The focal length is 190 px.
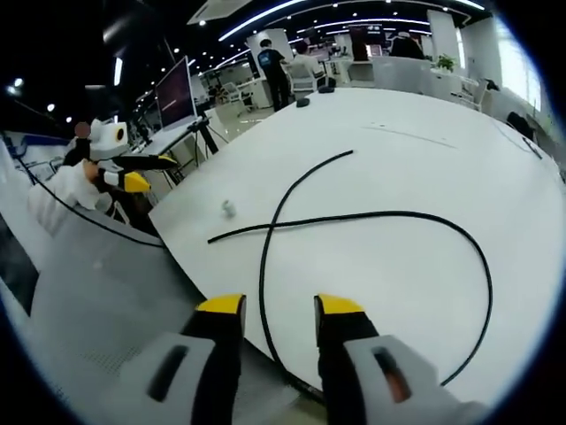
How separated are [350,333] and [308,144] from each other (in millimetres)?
478

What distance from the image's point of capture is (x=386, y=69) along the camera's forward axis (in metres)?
0.814

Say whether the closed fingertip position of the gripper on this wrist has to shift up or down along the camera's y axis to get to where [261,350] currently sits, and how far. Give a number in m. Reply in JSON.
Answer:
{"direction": "down", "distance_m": 0.102}

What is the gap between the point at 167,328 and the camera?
183 millimetres

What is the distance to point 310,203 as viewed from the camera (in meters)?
0.325

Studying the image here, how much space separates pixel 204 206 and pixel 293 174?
22.0cm

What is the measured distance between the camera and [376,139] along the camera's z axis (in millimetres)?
414

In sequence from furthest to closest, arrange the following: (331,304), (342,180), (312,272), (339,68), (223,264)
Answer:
(339,68) > (342,180) > (223,264) > (312,272) > (331,304)

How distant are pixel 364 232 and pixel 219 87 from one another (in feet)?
19.817

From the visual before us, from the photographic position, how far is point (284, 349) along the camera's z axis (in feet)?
0.571

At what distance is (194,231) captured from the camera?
36.7cm

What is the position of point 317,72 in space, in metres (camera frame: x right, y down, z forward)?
(0.481, -1.941, 1.989)

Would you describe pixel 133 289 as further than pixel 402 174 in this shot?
No

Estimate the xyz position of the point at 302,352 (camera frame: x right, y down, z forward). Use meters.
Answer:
(0.023, 0.157, 0.166)

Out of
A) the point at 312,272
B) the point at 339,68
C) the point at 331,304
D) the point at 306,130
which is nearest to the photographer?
the point at 331,304

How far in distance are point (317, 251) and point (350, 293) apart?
0.078m

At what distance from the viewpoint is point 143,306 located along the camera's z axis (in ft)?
0.613

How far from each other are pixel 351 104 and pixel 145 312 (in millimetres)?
904

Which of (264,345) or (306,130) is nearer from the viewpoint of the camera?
(264,345)

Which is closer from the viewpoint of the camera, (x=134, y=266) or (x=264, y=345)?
(x=264, y=345)

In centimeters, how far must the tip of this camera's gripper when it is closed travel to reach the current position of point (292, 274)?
11.9

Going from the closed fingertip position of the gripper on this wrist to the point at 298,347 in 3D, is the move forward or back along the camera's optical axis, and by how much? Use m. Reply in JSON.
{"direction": "forward", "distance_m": 0.047}

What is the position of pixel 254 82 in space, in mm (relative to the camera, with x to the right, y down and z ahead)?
(-624, -2840, 3299)

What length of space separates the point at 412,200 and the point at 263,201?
0.909 ft

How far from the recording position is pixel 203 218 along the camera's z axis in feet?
1.271

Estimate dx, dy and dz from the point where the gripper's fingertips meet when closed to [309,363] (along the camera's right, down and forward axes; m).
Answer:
(0.026, 0.104, 0.029)

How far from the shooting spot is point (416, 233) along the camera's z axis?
0.221m
